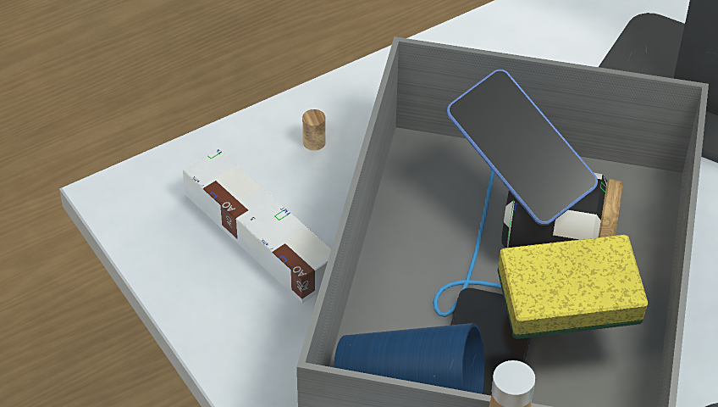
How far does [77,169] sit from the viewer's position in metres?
2.721

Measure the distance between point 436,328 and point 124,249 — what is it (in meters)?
0.336

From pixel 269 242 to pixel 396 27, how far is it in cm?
150.4

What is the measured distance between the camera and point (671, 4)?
1787mm

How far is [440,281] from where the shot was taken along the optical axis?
4.989 feet

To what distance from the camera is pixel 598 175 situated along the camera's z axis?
1503 millimetres

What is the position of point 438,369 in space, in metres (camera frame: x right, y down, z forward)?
(0.065, 0.137, 1.351)

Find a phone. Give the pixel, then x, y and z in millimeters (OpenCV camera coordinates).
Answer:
[521, 147], at (148, -51, 1488)

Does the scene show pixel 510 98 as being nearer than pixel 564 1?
Yes

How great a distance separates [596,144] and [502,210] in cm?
12.0

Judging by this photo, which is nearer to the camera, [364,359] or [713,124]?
[364,359]

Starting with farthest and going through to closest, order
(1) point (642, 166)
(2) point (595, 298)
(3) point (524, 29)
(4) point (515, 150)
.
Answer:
(3) point (524, 29)
(1) point (642, 166)
(4) point (515, 150)
(2) point (595, 298)

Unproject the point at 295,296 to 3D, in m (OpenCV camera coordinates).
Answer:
(-0.058, 0.085, 1.507)

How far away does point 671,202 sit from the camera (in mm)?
1589

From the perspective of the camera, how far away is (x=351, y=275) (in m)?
1.507

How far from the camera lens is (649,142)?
1594 millimetres

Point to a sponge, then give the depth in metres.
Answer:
(571, 287), 1.385 metres

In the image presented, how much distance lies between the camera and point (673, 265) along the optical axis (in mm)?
1516

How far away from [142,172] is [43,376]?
0.911m
